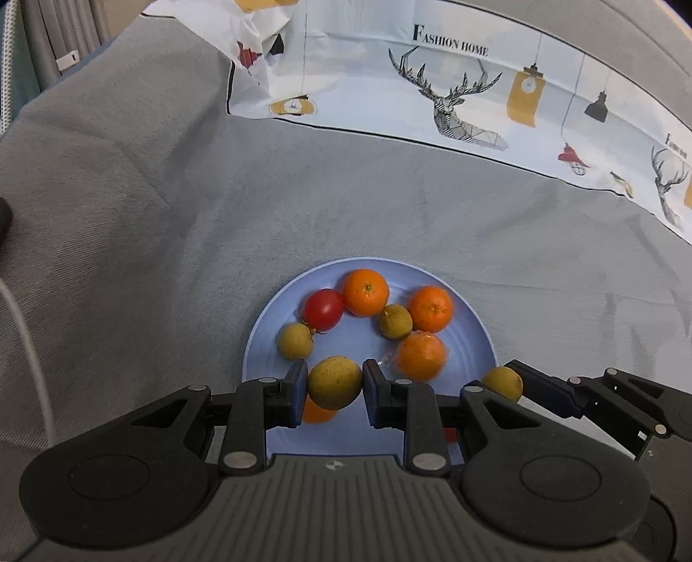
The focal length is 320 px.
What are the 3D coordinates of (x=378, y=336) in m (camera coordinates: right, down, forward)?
(0.033, 0.038, 0.255)

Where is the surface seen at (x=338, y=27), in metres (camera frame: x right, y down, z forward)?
(0.003, -0.391, 0.364)

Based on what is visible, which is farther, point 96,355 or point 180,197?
point 180,197

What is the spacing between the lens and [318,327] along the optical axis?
0.241 metres

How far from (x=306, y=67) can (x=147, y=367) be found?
469mm

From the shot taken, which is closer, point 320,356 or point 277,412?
point 277,412

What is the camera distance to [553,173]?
0.397 m

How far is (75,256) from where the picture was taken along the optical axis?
134mm

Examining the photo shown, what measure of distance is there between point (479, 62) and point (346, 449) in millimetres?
555

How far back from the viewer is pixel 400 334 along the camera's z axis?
242mm

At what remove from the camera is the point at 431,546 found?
0.115 ft

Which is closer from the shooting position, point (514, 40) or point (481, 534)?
point (481, 534)

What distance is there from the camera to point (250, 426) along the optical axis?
77 mm

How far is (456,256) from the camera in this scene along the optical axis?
0.308 m

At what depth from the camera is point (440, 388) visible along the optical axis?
0.238 m

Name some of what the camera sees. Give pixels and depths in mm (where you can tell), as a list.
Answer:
- white cloth [433, 87]: 436 mm
- light blue plate [260, 342]: 227 mm
- white cable [26, 346]
- round yellow-green fruit [333, 381]: 137 mm

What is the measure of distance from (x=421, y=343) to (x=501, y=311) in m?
0.119

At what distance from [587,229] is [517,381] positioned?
1.152 ft
